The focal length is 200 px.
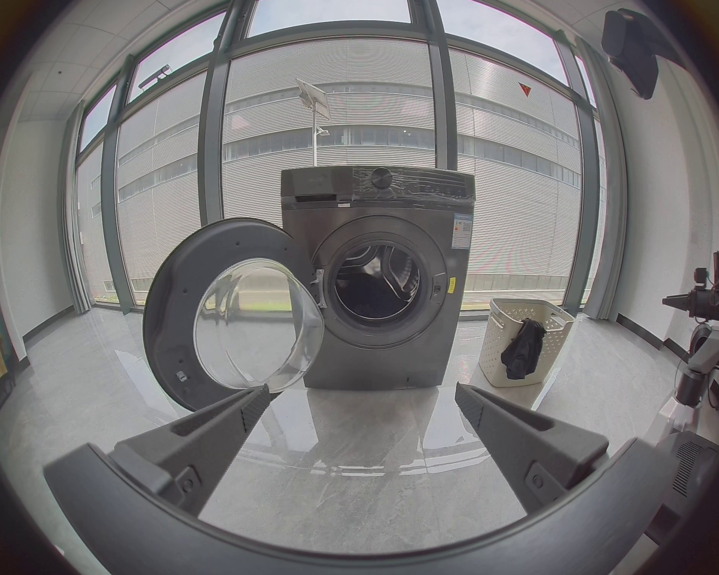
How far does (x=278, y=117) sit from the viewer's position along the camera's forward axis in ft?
3.19

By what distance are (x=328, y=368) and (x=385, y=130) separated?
4.338ft

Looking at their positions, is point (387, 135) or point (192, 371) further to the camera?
point (387, 135)

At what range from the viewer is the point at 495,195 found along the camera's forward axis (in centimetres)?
110.3

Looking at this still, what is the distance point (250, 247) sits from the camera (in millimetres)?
369

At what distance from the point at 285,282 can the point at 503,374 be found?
0.94 metres

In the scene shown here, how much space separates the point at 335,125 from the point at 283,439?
1.59m

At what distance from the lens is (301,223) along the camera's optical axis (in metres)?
0.56

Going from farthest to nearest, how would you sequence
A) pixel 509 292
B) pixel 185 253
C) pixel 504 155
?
pixel 509 292
pixel 504 155
pixel 185 253

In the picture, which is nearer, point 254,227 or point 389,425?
point 254,227

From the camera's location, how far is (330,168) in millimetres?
507

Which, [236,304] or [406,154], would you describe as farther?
[406,154]

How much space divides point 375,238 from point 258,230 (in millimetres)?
330

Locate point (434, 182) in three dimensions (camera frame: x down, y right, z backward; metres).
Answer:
(-0.305, 0.220, -0.518)

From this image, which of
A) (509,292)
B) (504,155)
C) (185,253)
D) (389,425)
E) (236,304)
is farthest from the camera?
(509,292)

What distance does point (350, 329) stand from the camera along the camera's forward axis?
683mm

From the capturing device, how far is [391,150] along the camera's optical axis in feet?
3.42

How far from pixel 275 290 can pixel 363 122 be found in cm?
116.8

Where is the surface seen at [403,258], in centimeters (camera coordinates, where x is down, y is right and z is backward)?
(-9.8, 14.6, -65.0)

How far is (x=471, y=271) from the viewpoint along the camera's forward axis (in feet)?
4.25

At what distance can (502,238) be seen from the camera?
1.21m

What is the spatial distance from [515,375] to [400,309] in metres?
0.52

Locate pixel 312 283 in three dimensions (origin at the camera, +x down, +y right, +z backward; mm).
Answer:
(-12, -139, -573)
